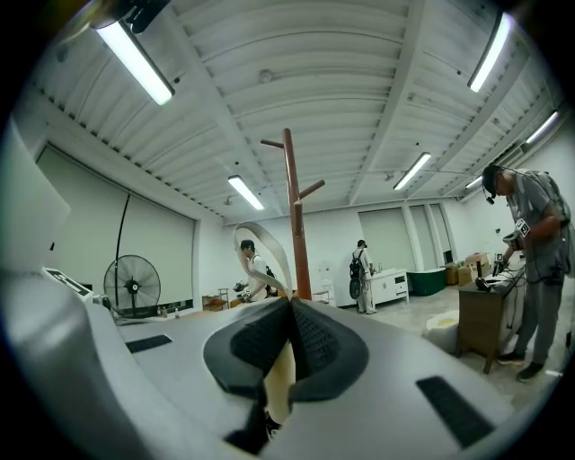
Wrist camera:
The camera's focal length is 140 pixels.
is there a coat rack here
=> Yes.
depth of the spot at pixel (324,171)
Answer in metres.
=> ~2.94 m.
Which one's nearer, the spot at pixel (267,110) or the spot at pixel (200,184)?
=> The spot at pixel (267,110).
